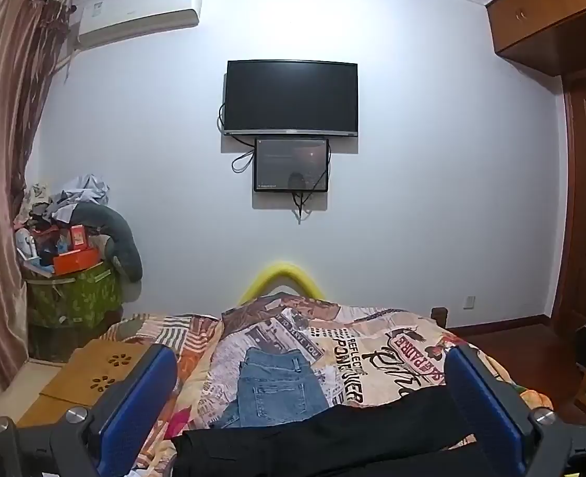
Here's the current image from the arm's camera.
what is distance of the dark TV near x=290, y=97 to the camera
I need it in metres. The depth is 1.592 m.
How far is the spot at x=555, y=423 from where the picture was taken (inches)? 2.1 in from the camera.
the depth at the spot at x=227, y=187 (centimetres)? 171.7 cm from the camera.
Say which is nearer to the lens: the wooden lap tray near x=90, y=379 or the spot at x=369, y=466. The nearer one is the spot at x=369, y=466.
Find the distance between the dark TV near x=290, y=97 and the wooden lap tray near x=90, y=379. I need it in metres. They're about 1.543 m apart.
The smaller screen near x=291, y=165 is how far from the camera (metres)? I'd estimate 1.651 m.
